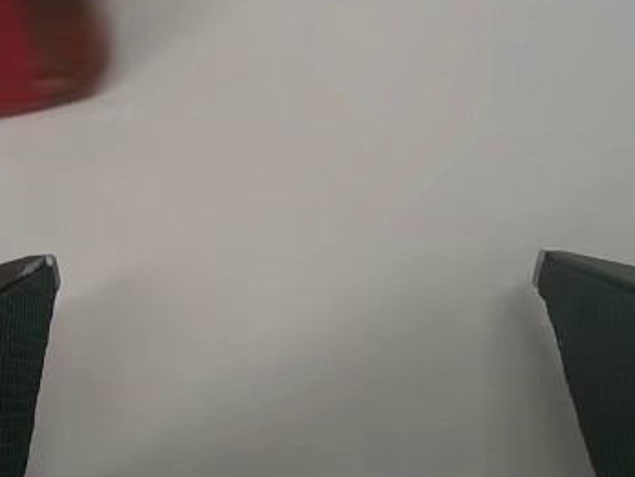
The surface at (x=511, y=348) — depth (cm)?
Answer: 10 centimeters.
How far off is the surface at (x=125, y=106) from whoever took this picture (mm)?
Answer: 144 millimeters.
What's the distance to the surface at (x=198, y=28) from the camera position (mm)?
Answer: 158 millimeters.
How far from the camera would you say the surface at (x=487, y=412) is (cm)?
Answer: 9 centimeters.
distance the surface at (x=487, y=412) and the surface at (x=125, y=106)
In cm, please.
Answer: 9 centimeters.
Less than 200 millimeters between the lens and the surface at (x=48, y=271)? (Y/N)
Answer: Y.
